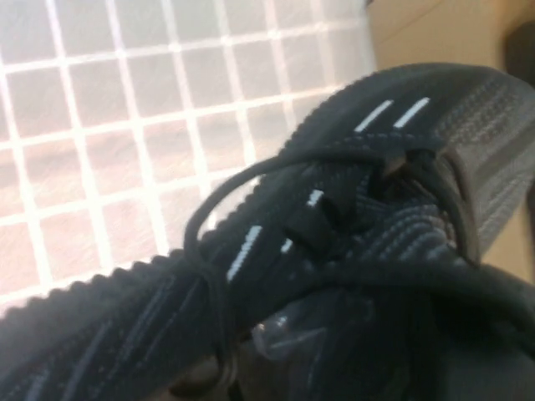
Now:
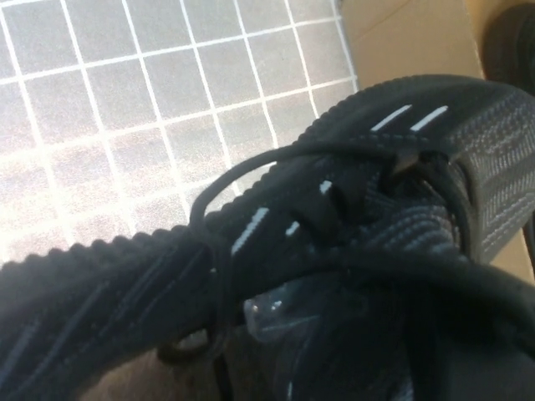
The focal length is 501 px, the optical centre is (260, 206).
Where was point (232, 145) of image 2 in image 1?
[253, 141]
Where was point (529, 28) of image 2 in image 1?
out of view
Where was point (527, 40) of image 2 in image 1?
out of view
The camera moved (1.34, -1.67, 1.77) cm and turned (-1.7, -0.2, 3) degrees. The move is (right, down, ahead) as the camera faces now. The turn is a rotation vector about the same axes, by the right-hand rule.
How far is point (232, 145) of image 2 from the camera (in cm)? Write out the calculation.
Match in image 1: (253, 141)
Lens distortion: small
With the camera's turn undone = (253, 141) rotated by (1.7, 0.2, -3) degrees = (251, 126)
Parallax in x = 251 − 232 = 19 px
Pixels from centre = 251 − 260 = -9 px
Depth = (focal length × move right − pixels from centre × move ahead) ÷ parallax = (501 × 1.34 − (-9) × 1.77) ÷ 19 = (671.34 − (-15.93)) ÷ 19 = 687.27 ÷ 19 = 36.2 cm
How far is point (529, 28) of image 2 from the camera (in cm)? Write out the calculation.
Match in image 1: out of view, so can't triangulate
Depth ≈ 40.0 cm
